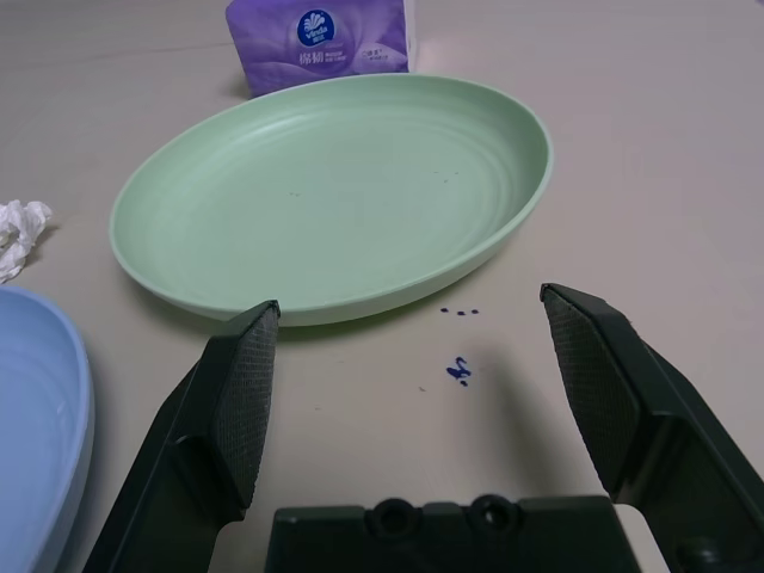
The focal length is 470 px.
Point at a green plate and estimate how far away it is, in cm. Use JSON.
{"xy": [343, 197], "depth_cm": 23.2}
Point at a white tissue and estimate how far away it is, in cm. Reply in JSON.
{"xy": [22, 223], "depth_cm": 23.5}
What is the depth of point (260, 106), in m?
0.274
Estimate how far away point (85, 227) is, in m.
0.252
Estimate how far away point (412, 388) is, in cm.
15.3
